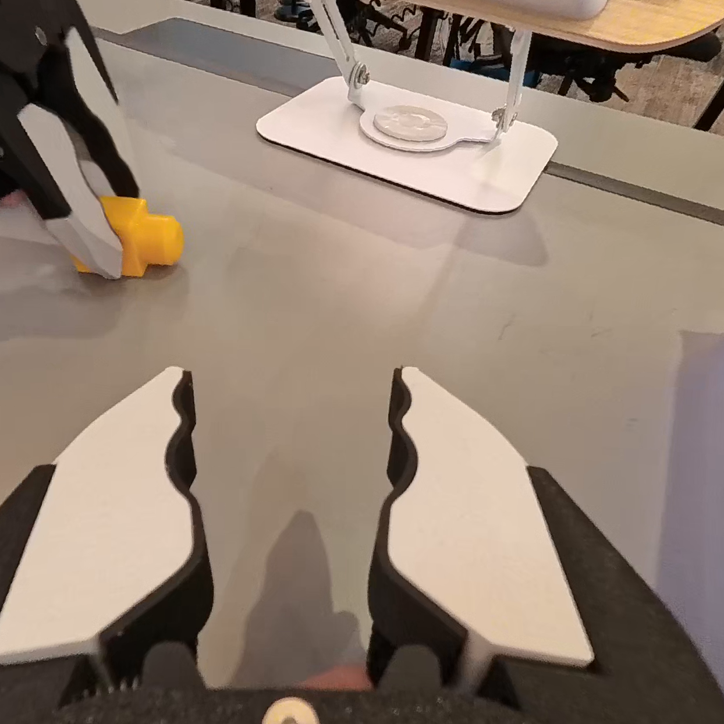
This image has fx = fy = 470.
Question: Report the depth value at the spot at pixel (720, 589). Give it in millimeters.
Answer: I'd say 192 millimeters.

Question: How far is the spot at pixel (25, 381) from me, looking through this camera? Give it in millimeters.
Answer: About 200 millimeters from the camera.

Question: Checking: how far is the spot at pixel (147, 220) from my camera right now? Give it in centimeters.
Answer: The depth is 24.9 centimeters.

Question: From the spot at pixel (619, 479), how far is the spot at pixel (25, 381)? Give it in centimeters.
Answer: Estimated: 27.4 centimeters.

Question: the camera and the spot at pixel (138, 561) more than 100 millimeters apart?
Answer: nope

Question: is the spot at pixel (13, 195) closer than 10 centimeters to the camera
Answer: nope

